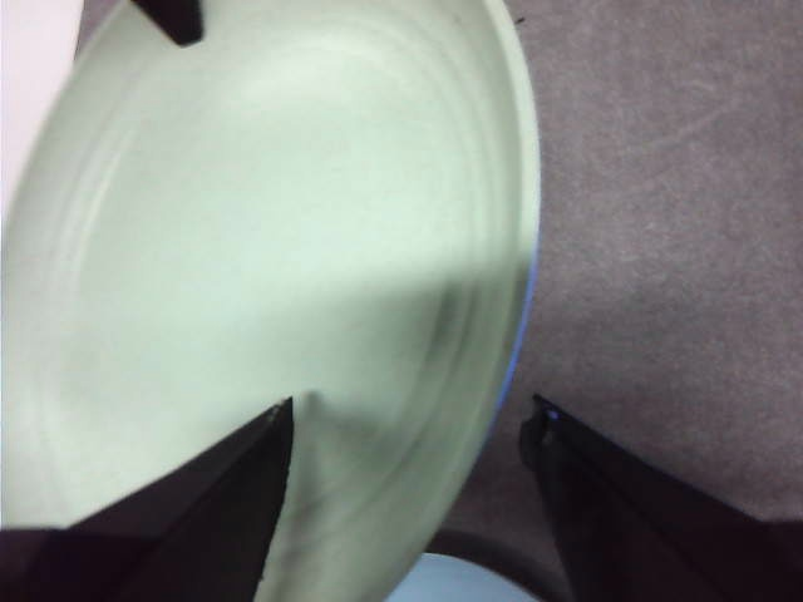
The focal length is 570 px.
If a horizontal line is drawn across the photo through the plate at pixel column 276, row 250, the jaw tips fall below it.
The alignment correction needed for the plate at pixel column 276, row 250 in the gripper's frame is 4 cm to the left and 3 cm up.
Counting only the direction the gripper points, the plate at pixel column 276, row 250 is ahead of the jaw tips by 5 cm.
